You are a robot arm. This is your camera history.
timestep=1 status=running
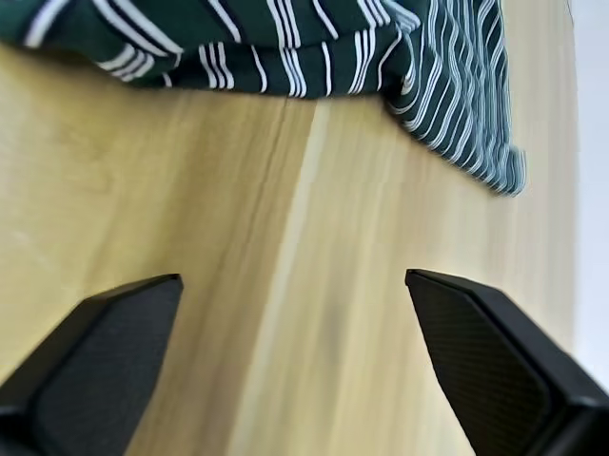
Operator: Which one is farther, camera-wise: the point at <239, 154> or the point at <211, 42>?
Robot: The point at <239, 154>.
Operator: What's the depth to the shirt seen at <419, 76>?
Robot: 18.6 centimeters.
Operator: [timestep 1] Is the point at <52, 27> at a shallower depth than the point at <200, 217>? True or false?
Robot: True.
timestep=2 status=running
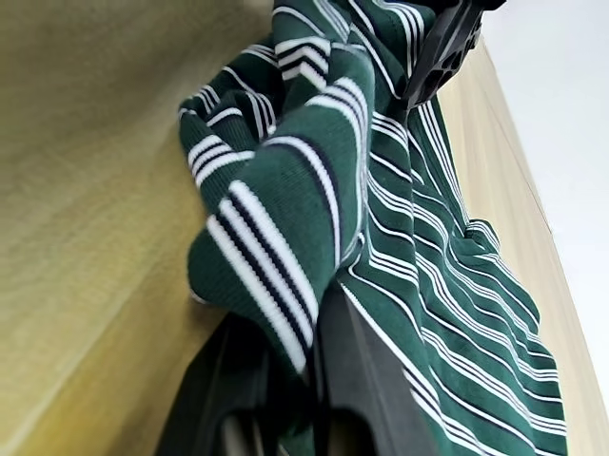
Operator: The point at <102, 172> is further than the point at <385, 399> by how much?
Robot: 3.2 centimeters.
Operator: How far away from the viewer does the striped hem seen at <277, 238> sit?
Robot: 6.2 centimeters.
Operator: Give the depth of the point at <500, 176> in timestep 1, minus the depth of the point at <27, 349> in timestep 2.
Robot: 22.9 centimeters.
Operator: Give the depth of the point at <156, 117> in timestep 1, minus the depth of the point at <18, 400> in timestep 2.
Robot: 5.1 centimeters.
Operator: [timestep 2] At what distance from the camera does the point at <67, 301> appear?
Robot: 7.4 centimeters.
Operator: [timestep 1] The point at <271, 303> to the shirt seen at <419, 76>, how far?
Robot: 17.0 centimeters.
